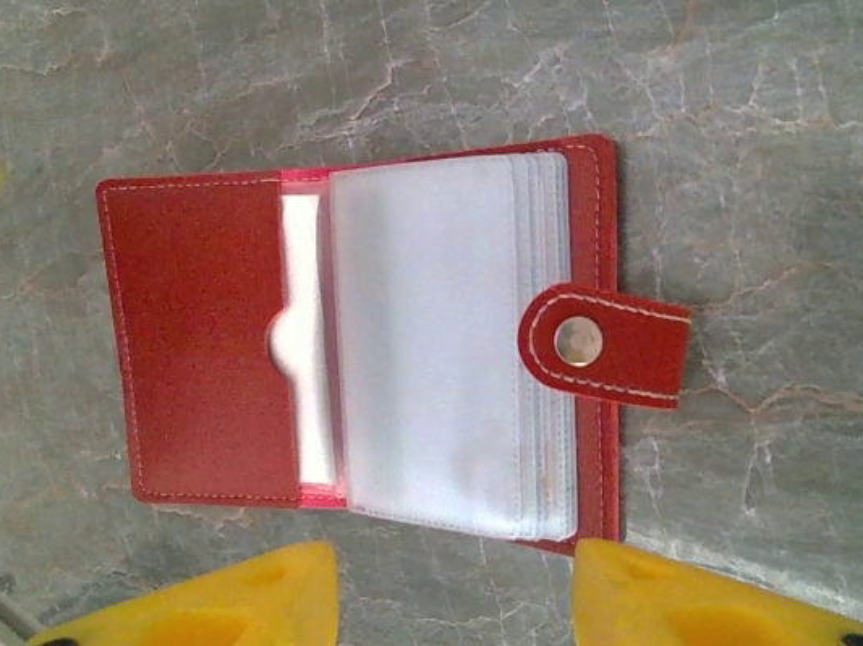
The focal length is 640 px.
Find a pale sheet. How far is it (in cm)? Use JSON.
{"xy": [305, 369], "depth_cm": 18.5}
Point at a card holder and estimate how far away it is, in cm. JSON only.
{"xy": [365, 361], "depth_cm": 17.5}
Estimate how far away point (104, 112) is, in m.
0.250
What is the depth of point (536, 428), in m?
0.154
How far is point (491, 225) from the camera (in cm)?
15.1
